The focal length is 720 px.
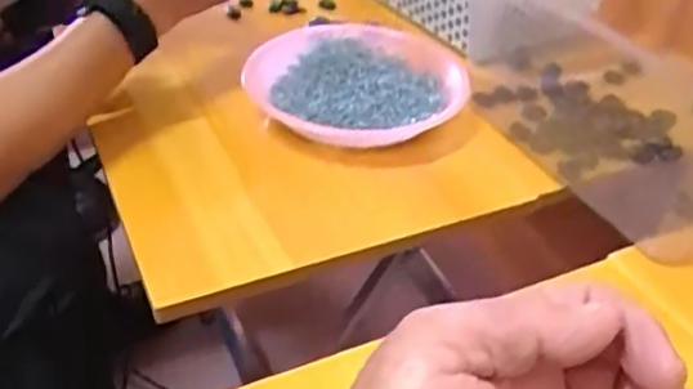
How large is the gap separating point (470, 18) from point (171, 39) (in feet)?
0.92

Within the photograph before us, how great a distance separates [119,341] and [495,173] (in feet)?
1.20

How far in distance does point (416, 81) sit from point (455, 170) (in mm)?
88

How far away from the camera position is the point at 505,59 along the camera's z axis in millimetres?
737

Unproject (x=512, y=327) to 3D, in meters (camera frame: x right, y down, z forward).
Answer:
(0.046, 0.037, 0.202)

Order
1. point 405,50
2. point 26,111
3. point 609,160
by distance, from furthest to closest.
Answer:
point 405,50 > point 609,160 > point 26,111

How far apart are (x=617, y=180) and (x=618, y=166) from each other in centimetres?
1.7

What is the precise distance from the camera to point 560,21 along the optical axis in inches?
29.59

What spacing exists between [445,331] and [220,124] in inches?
19.14

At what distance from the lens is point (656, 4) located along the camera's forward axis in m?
0.72

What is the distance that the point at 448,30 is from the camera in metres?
0.74

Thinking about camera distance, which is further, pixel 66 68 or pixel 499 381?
pixel 66 68

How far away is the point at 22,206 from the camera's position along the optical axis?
58.8 centimetres

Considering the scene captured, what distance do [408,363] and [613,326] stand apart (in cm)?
6.1

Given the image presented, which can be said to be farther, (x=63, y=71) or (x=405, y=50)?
(x=405, y=50)

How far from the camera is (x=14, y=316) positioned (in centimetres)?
55.0

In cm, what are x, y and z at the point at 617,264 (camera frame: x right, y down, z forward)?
(18.6, 4.8, 49.7)

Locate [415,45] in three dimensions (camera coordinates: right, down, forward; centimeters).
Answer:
(6.7, -14.6, 70.8)

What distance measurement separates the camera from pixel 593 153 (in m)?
0.61

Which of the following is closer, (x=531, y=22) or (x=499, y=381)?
(x=499, y=381)

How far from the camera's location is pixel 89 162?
572 millimetres

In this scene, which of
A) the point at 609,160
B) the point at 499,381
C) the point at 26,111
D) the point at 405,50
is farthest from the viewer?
the point at 405,50

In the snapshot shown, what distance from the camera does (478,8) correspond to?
26.56 inches
